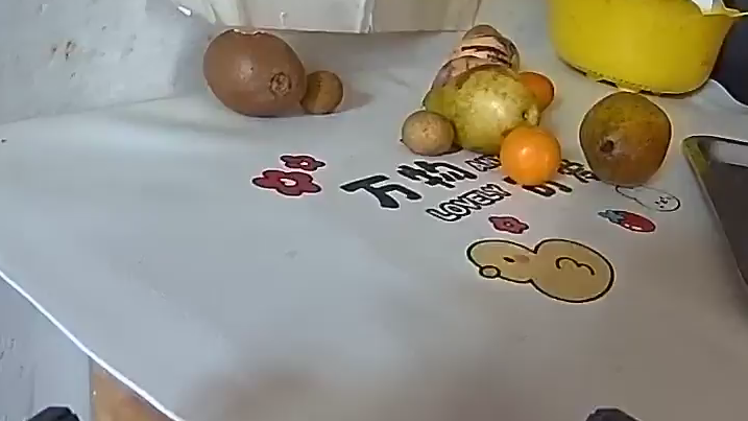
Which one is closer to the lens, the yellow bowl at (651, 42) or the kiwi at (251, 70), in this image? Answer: The kiwi.
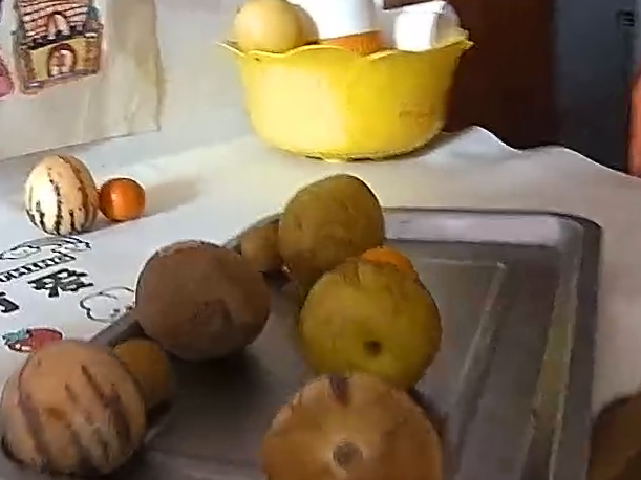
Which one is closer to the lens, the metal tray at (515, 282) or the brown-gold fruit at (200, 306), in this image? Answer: The brown-gold fruit.
